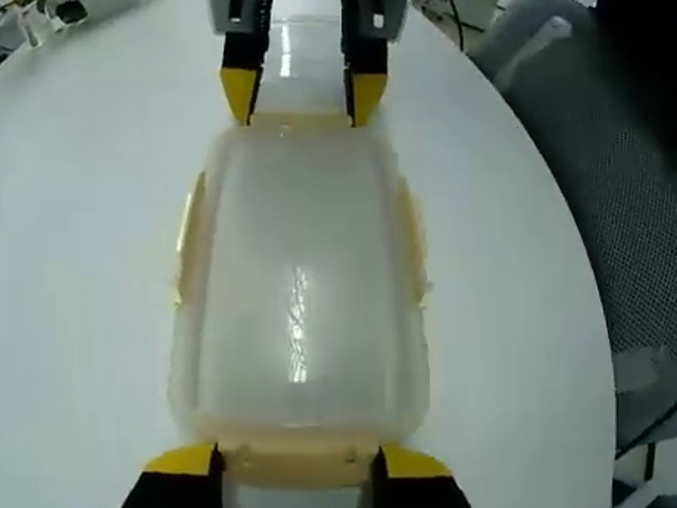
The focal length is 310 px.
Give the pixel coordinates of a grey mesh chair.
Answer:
(660, 218)

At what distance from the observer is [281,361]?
11.7cm

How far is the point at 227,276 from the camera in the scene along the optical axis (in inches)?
5.15

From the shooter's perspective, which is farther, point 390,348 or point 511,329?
point 511,329

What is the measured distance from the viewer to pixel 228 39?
128 millimetres

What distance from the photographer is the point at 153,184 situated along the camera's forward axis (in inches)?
6.41

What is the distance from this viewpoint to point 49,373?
0.103 m

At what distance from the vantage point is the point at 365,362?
0.121m

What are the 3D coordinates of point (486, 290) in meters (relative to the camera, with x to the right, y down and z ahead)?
(0.081, 0.017, 0.156)

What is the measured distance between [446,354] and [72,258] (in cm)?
21.4

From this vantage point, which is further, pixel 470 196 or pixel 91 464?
pixel 470 196

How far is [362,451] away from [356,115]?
171 millimetres

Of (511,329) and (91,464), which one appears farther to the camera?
(511,329)

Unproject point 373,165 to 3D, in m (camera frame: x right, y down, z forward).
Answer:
(0.020, -0.051, 0.173)

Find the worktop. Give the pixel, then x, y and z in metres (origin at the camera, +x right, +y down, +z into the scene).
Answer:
(41, 307), at (-0.173, 0.023, 0.119)

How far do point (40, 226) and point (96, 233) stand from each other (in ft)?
0.209

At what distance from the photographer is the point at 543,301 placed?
6.27 inches

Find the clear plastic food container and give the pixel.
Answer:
(299,284)

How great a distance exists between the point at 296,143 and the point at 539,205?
17.6 centimetres

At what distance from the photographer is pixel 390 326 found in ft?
0.426
